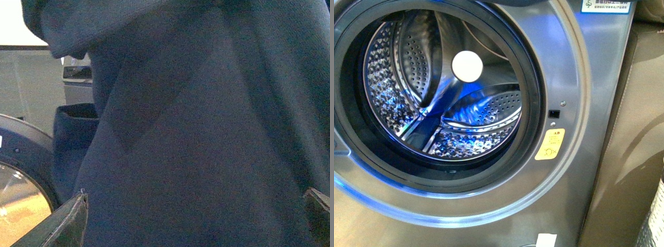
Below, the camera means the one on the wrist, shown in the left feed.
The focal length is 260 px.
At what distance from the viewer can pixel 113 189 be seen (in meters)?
0.180

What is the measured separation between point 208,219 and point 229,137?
0.054 metres

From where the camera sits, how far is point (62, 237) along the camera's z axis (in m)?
0.077

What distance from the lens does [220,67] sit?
0.153 metres

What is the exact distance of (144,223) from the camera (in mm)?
176

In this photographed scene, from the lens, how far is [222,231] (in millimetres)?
159

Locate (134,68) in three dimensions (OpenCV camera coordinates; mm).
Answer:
(-18, -33, 159)

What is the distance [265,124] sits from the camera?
150 mm

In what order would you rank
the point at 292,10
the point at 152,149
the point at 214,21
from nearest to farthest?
the point at 292,10 → the point at 214,21 → the point at 152,149

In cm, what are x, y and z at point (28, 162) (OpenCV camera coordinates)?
(-28.8, 8.3, 55.3)

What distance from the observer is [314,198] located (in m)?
0.089

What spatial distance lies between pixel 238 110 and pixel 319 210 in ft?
0.253

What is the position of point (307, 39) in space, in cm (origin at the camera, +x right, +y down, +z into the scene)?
(6.9, -4.1, 12.9)

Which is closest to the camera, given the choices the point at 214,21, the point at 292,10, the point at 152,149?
the point at 292,10

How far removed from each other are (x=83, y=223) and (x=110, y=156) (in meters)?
0.087

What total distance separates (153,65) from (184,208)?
0.302 feet

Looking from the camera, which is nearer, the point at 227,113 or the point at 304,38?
the point at 304,38

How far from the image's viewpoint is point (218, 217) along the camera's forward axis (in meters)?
0.159

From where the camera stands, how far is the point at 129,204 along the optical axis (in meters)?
0.177

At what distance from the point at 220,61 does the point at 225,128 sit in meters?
0.039

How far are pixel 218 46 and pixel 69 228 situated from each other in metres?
0.121

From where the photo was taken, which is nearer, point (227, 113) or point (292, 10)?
point (292, 10)

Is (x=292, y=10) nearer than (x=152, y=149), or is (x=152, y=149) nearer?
(x=292, y=10)
